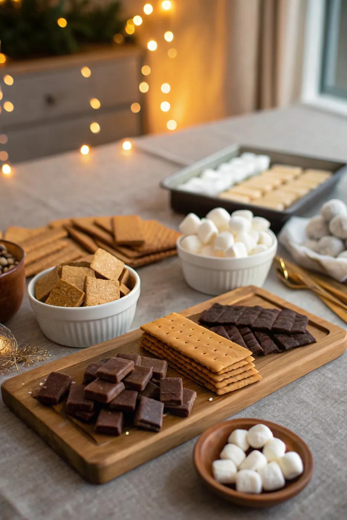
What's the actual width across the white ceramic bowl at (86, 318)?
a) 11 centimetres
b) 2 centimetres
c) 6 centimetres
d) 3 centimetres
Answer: a
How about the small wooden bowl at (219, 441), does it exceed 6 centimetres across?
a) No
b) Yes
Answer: b
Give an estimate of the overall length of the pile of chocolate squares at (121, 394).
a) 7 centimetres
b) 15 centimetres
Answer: b
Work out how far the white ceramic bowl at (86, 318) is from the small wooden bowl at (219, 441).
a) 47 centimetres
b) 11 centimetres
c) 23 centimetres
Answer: c
